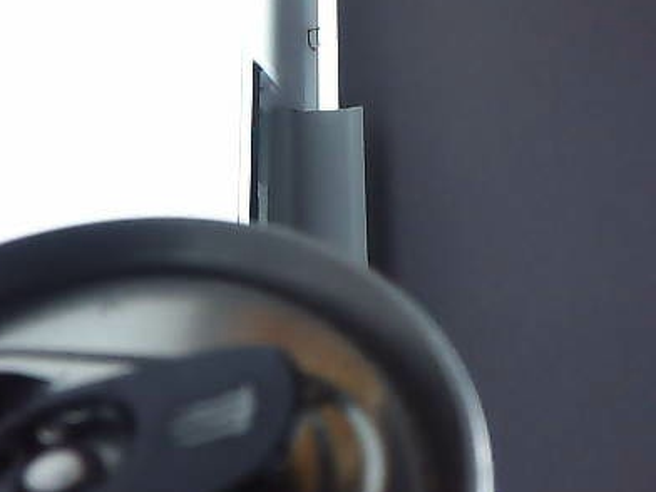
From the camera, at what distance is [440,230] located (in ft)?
1.86

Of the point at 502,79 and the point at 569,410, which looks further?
the point at 502,79

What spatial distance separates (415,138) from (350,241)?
0.337 ft

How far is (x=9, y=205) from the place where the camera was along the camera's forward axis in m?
0.28

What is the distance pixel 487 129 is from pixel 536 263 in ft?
0.36

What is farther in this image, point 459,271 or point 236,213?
point 459,271

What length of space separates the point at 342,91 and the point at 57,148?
0.35 m

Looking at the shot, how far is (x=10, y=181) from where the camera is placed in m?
0.28

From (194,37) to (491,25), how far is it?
0.26m

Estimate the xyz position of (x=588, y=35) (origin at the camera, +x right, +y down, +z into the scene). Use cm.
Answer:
(19.0, -15.4, 56.9)

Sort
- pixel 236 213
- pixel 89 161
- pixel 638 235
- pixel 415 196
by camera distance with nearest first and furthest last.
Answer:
pixel 89 161 → pixel 236 213 → pixel 638 235 → pixel 415 196

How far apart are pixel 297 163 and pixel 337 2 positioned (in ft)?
0.55

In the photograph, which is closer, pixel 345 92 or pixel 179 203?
pixel 179 203

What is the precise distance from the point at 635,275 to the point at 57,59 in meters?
0.39

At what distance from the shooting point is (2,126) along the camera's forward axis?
280 mm

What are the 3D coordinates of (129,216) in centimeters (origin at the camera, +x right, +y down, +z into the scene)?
(-9.4, -1.4, 35.6)

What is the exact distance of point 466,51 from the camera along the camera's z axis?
0.60m

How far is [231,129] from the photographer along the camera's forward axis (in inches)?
19.12

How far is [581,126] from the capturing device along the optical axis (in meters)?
0.55

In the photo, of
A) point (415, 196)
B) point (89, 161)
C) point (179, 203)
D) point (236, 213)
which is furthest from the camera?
point (415, 196)

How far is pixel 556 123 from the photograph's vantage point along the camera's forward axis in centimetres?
56.0

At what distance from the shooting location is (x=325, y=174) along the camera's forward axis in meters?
0.58

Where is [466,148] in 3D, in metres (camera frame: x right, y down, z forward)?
(0.103, -0.074, 0.578)
